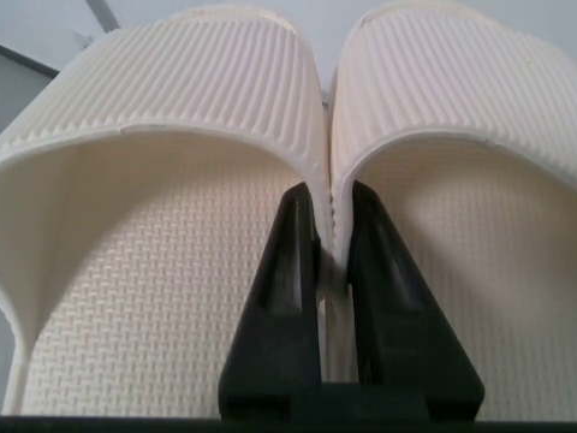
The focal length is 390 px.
1. Depth reading at point (30, 207)?
(A) 4.3 inches
(B) 2.5 inches
(C) 7.4 inches
(D) 1.5 inches
C
2. Check whether the distance from the camera to point (87, 296) is below 10 inches.
(A) Yes
(B) No
A
3. the camera and point (124, 291) more than 10 inches apart?
(A) Yes
(B) No
B
4. For this image, determine the depth of point (84, 236).
(A) 3.6 inches
(B) 7.9 inches
B
